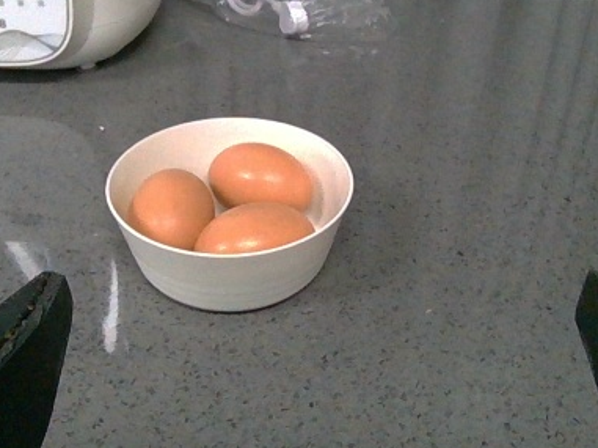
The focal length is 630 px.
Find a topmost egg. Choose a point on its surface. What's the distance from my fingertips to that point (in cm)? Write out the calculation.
Where the fingertips would meet: at (311, 289), depth ≈ 10.0 cm
Topmost egg: at (251, 172), depth ≈ 32.7 cm
Ahead = object depth - fingertip depth = 32.7 - 10.0 = 22.7 cm
Right of the fingertips ≈ -1.3 cm
Down from the fingertips ≈ -1.0 cm
Distance = √(ahead² + right² + down²) = √(22.7² + (-1.3)² + (-1.0)²) = 22.8 cm
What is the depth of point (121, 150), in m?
0.418
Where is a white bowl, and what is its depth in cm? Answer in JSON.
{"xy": [262, 279], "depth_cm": 27.0}
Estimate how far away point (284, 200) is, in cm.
31.9
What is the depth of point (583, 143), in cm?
42.3
